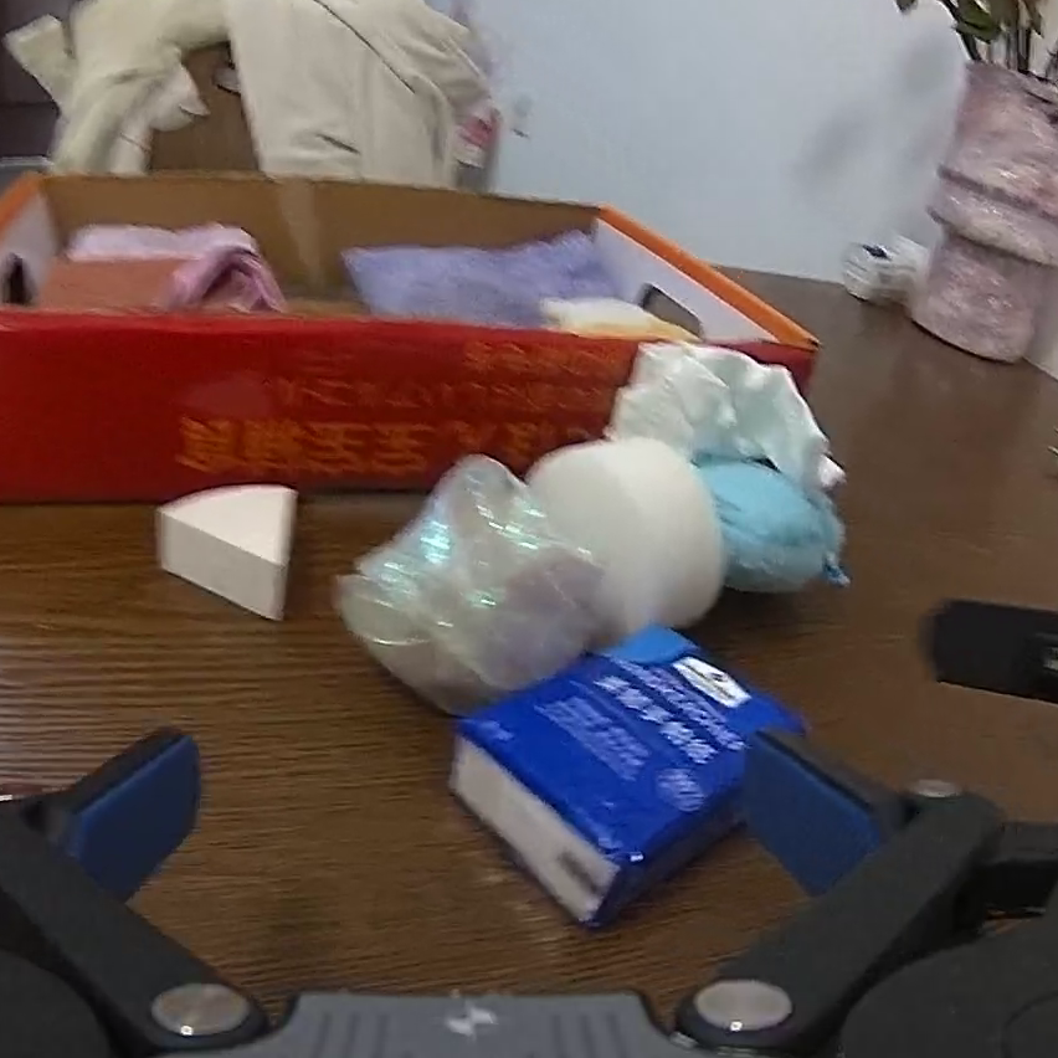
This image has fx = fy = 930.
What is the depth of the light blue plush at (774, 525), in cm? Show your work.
True span: about 4.1 cm
Endpoints: (765, 464), (785, 592)
Span in pixels = sqrt((785 - 765)^2 + (592 - 464)^2) = 130 px
Distance from the camera = focal length * true span / span in pixels = 930 * 4.1 / 130 = 29.3 cm
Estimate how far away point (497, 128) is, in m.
1.968
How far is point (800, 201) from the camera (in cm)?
103.4
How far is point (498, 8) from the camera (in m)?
1.953
